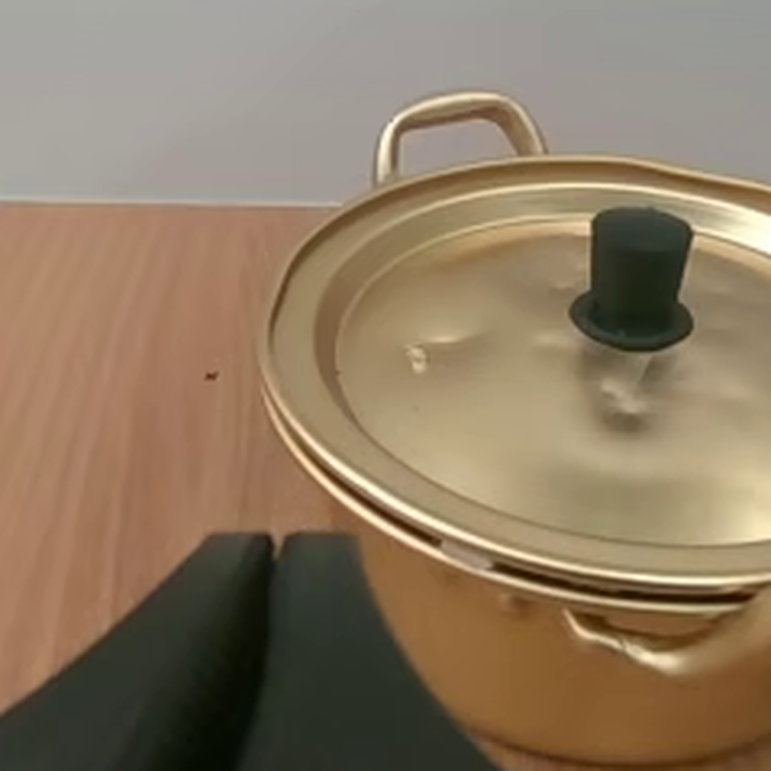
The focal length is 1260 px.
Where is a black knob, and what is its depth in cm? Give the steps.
Location: (633, 311)
Edges: (632, 208), (632, 350)
Size in pixels = 350 - 208 = 142 px
True size: about 3.2 cm
Distance from the camera = focal length * true size / size in pixels = 1260 * 3.2 / 142 = 28.4 cm
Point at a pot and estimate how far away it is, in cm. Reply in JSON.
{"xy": [662, 424], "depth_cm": 25.7}
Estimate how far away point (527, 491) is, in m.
0.245
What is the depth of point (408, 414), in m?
0.266
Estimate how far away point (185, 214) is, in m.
0.488
